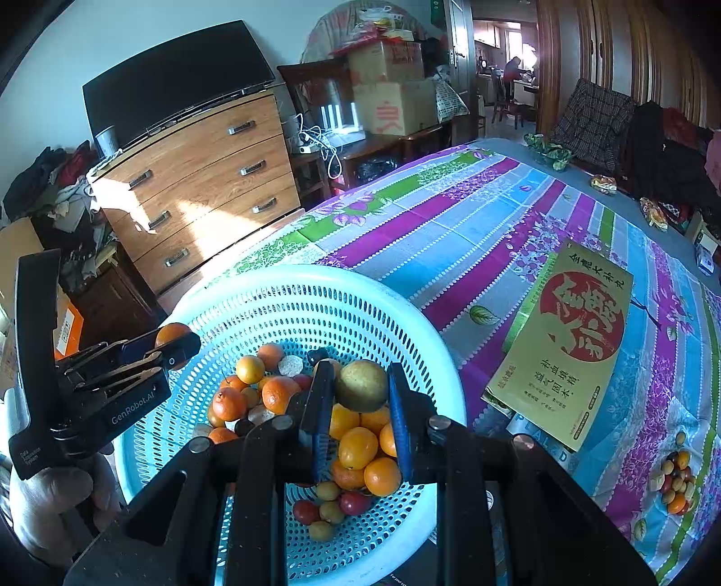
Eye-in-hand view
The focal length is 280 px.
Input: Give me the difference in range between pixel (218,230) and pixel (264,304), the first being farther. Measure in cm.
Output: 65.9 cm
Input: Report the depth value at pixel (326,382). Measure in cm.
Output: 9.9 cm
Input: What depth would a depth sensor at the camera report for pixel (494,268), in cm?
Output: 45.0 cm
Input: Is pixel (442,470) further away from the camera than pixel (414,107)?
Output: no
